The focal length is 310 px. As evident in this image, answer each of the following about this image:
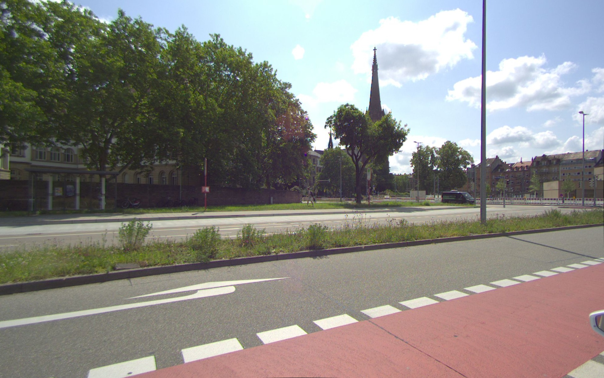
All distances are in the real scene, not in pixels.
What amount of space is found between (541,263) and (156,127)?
88.6ft

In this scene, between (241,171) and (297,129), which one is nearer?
(241,171)

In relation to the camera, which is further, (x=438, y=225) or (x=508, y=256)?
(x=438, y=225)

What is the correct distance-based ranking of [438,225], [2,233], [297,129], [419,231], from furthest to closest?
1. [297,129]
2. [2,233]
3. [438,225]
4. [419,231]

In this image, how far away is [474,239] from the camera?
968cm

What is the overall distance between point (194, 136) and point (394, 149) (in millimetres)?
20764

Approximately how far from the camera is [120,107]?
2247 cm

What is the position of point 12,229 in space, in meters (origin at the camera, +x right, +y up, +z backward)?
(-12.03, -1.52, -12.75)

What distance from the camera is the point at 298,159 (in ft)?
147

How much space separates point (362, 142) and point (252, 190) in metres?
18.3

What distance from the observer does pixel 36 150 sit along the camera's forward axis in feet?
175

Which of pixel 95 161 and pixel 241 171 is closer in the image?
pixel 95 161

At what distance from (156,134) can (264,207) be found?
1194cm

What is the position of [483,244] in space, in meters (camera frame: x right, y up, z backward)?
(5.03, -1.44, -8.71)

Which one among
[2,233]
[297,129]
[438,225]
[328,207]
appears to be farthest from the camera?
[297,129]

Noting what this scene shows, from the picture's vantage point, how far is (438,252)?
758 cm

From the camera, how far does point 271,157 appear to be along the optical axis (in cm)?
4599

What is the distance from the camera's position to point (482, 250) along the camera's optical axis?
7727 millimetres

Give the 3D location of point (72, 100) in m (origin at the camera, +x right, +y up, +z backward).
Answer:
(-15.51, 5.85, -20.73)

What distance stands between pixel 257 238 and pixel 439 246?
188 inches

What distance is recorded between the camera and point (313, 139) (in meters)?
46.7

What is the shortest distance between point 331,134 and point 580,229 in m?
25.1

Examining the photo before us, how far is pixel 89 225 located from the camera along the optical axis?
563 inches
